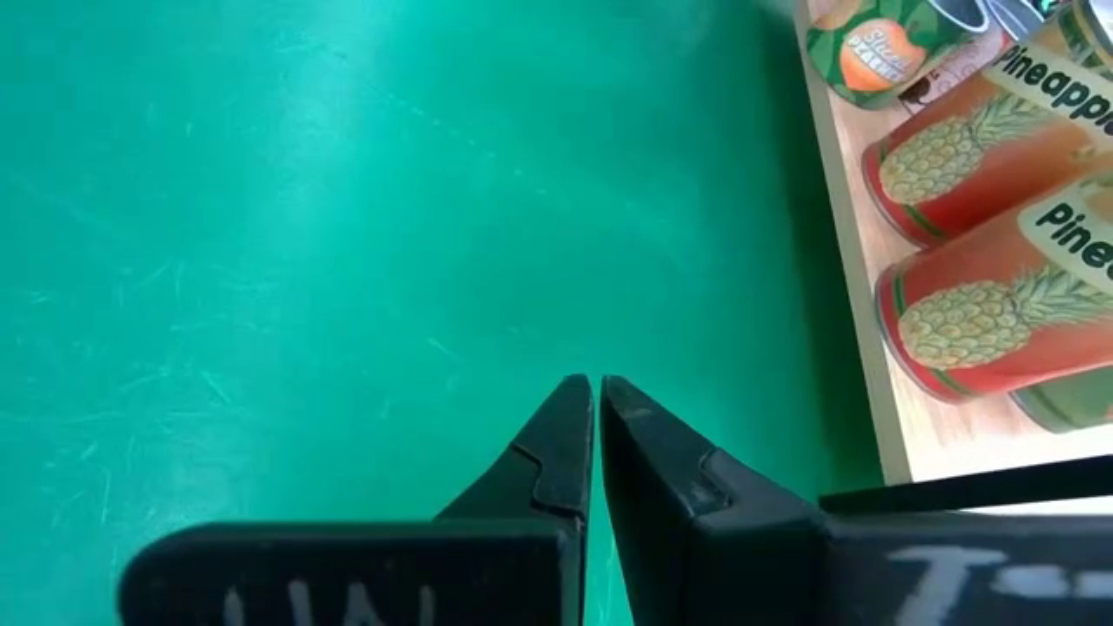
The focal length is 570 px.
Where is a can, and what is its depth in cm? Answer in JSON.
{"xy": [995, 303], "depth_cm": 19.5}
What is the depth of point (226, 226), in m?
0.188
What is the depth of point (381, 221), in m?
0.212
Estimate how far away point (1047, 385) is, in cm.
23.9
